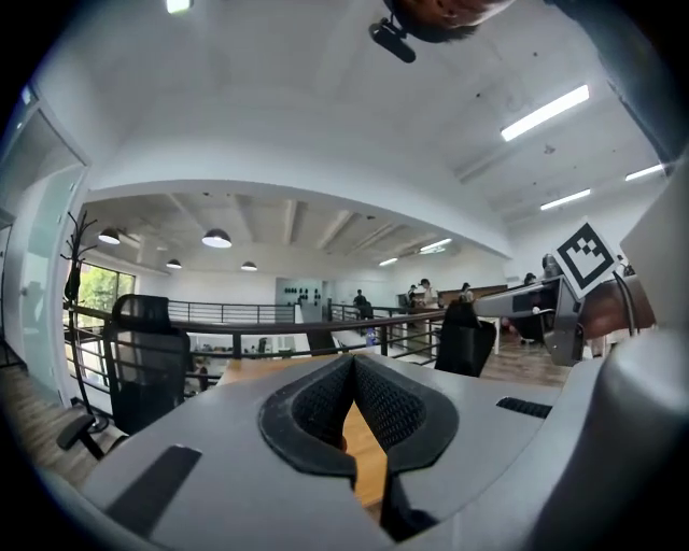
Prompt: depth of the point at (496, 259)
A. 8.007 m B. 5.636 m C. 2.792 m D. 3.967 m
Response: D

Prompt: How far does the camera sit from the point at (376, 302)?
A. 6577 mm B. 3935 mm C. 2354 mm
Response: A

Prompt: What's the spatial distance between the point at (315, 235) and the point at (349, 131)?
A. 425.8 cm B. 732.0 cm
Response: A

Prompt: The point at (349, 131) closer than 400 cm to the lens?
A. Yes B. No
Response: A

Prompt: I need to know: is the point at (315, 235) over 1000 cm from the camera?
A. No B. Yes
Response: A

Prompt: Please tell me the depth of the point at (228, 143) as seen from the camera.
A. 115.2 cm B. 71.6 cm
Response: A

